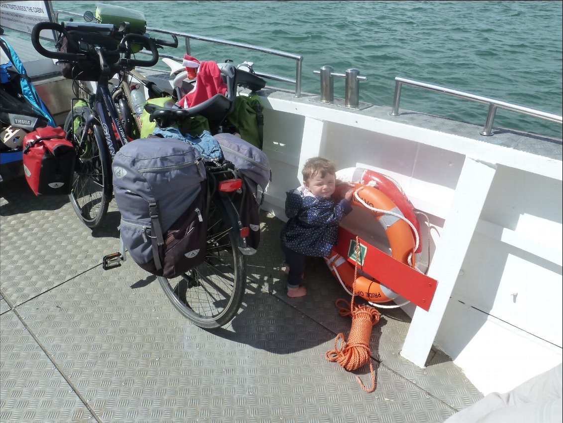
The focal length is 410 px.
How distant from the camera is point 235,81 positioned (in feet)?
7.84

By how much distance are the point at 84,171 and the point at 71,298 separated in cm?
97

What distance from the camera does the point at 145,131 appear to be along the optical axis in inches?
91.5

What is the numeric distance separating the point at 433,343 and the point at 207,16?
860cm

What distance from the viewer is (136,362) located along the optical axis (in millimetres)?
2048

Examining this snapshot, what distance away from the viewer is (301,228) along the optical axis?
7.61ft

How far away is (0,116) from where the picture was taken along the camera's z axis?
304 centimetres

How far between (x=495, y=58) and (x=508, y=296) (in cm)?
691

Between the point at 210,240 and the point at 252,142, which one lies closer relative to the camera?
the point at 210,240

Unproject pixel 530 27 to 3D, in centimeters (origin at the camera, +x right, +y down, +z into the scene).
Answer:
(542, -401, 895)

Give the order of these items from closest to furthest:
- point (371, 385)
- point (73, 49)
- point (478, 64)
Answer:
point (371, 385), point (73, 49), point (478, 64)

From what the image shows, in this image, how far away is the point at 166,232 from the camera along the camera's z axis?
180 cm

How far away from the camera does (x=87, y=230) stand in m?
2.97

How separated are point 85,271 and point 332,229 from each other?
5.15 feet

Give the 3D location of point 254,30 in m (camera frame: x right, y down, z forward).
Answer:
(-0.53, -3.48, 7.92)

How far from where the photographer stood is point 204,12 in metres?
9.13

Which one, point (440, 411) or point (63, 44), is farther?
point (63, 44)

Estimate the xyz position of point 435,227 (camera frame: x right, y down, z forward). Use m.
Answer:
(0.81, 0.09, 2.16)

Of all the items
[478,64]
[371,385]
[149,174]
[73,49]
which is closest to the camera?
[149,174]

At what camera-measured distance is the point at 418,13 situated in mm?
9299

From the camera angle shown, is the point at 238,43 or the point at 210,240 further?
the point at 238,43

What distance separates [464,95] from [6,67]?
3.42 m

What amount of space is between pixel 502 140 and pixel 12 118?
3.21m
